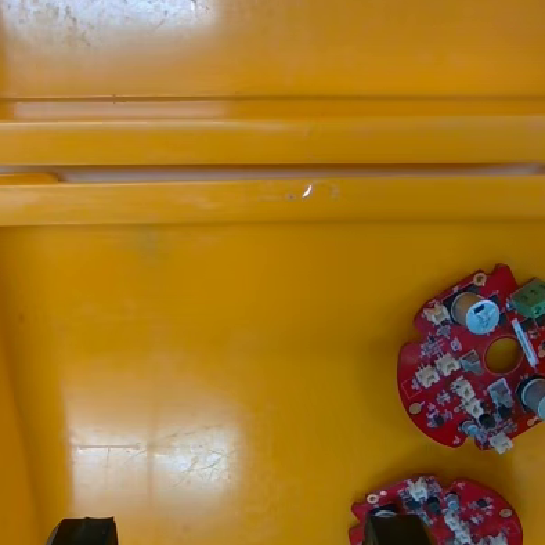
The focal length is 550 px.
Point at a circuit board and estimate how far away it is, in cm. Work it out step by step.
Position in the image: (447, 383)
Edge pixels: (437, 442), (526, 282)
Size in the image = sqrt((526 - 437)^2 + (442 - 282)^2) = 183 px
Physical size ≈ 8.9 cm
Depth = focal length * physical size / size in the image = 550 * 8.9 / 183 = 26.7 cm
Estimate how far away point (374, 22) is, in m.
0.223
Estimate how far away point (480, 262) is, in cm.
25.5
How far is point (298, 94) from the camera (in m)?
0.233
